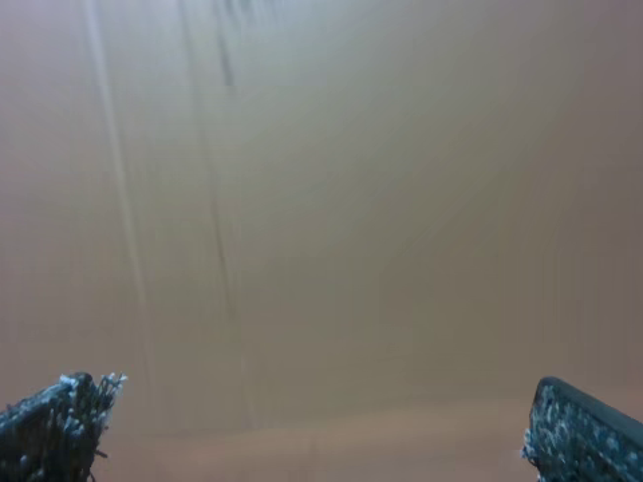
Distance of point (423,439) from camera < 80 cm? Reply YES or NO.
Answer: YES.
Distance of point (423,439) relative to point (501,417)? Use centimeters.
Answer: 11.3
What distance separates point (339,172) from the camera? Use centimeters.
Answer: 62.1
